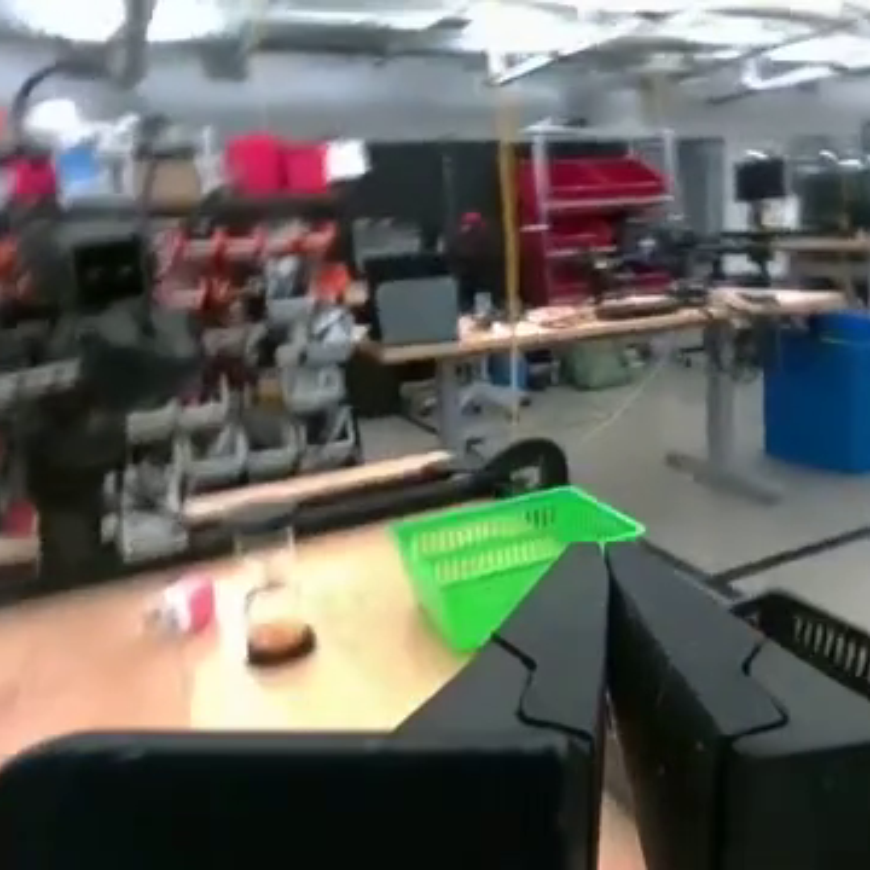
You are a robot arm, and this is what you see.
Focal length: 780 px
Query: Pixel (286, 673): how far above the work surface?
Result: Its height is 0.0in.
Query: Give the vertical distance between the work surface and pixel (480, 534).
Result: It's 1.3in up.
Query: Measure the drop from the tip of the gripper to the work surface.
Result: The tips are 8.7in up.
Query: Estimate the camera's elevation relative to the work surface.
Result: The camera is at 10.7in.
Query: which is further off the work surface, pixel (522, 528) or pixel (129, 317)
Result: It's pixel (129, 317).
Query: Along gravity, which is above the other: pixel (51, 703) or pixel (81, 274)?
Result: Pixel (81, 274) is higher.
